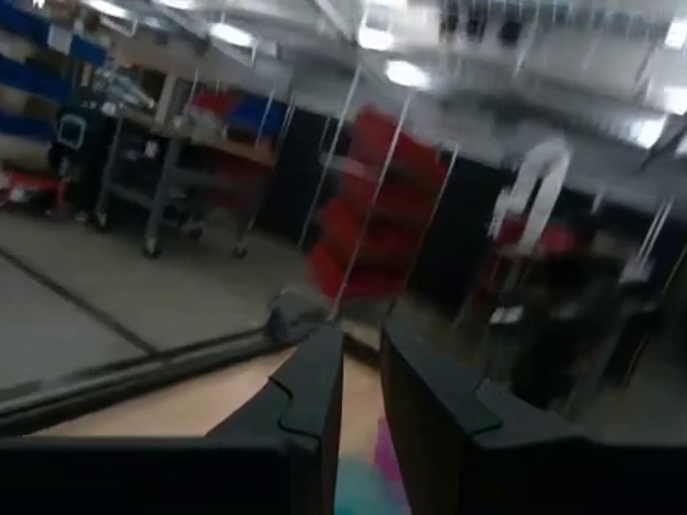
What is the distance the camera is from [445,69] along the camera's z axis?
4056 mm

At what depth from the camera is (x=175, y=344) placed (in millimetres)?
2296

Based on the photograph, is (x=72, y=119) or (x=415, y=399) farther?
(x=72, y=119)

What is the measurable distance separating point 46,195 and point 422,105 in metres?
3.226

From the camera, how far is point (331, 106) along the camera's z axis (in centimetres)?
446.8

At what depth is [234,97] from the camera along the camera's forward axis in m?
4.657

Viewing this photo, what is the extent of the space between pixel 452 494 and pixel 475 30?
4.443 m

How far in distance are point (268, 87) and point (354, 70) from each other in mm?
884

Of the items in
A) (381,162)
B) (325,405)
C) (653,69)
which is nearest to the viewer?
(325,405)

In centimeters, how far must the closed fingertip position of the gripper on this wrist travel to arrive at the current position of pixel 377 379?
69.6

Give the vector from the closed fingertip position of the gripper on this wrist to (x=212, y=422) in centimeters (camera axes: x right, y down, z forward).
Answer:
(-14.8, 15.9, 38.4)

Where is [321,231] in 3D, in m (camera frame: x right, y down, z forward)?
(-0.162, -0.188, 3.310)

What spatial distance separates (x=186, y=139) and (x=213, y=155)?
13.80 inches

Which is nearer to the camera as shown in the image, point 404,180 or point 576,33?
point 404,180

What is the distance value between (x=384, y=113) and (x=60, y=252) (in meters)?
2.294

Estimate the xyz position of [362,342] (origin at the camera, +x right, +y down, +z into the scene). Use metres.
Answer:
(0.036, 0.163, 0.886)

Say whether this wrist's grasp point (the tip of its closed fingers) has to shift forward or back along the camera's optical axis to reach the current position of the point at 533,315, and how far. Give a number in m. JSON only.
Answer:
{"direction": "forward", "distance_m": 0.454}

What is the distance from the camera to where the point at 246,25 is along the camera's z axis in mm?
4572

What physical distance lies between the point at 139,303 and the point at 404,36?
10.480ft

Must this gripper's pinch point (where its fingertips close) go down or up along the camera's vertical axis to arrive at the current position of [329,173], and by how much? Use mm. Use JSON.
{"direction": "up", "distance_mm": 620}

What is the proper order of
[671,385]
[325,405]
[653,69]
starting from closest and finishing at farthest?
[325,405]
[653,69]
[671,385]

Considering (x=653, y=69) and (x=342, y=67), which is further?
(x=342, y=67)

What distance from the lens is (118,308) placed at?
2.454m

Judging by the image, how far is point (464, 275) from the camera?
13.373 ft

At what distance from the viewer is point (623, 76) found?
3696mm

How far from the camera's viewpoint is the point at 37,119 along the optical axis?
4.735 metres

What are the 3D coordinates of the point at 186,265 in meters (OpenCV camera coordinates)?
(-1.245, 0.063, 3.619)
